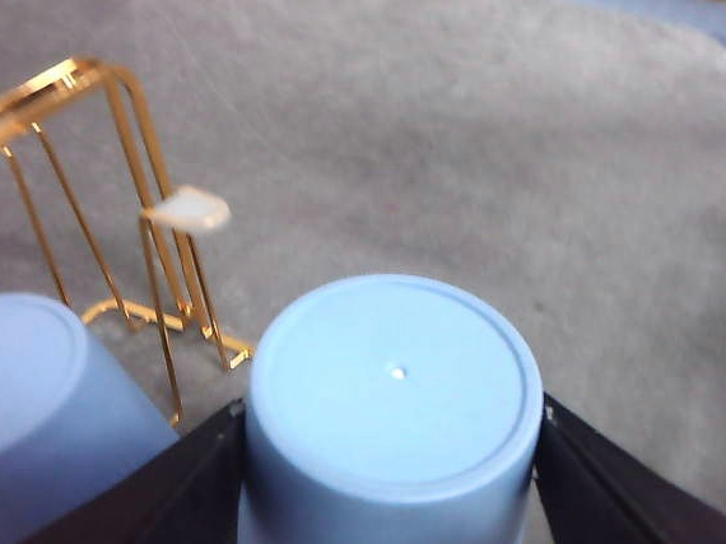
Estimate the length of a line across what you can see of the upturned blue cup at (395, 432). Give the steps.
Actual size ≈ 5.2 cm
Endpoints: (246, 423), (536, 441)
Size in the image = √((536 - 246)² + (441 - 423)²) = 291 px
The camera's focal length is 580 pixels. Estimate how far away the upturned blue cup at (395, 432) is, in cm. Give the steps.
Distance = focal length · actual size / size in the image = 580 · 5.2 / 291 = 10.4 cm
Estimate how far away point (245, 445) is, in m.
0.117
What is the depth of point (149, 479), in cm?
8.9
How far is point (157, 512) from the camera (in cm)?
8.2
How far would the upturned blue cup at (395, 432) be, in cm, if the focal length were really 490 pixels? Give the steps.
Distance = focal length · actual size / size in the image = 490 · 5.2 / 291 = 8.8 cm
